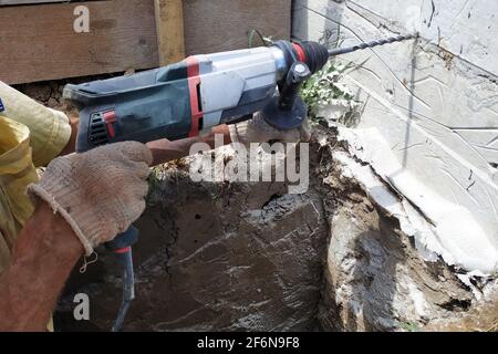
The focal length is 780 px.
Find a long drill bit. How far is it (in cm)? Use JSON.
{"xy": [370, 44], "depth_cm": 122.0}
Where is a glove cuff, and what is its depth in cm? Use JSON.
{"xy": [62, 211], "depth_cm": 95.4}
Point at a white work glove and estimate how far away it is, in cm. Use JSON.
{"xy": [97, 190], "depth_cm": 98.7}
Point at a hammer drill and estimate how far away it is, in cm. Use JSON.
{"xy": [196, 102], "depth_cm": 107.8}
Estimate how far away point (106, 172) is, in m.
0.987
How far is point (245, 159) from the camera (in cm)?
145.0
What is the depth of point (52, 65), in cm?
148.6
